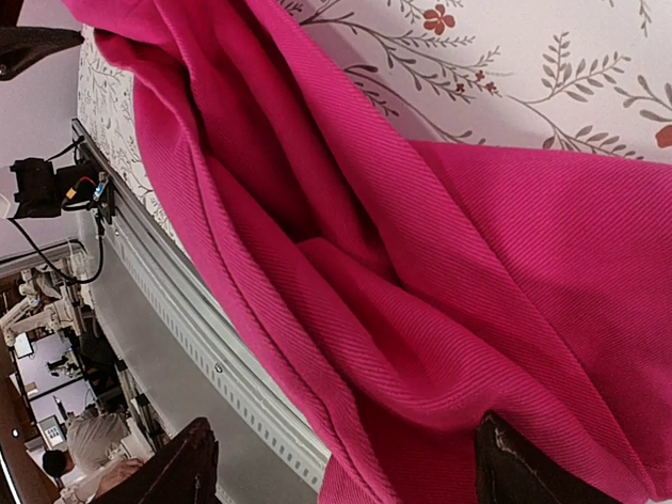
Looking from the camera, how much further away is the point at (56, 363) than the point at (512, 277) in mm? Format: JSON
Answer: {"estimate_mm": 2814}
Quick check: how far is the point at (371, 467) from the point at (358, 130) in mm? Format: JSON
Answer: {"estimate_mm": 105}
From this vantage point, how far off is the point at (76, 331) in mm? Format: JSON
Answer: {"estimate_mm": 1188}
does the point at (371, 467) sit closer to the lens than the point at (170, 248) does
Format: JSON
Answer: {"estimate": true}
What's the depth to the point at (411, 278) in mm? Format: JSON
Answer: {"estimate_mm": 126}
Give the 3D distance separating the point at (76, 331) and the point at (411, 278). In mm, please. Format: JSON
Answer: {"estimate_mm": 1543}
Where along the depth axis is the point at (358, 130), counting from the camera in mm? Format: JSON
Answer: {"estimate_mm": 120}
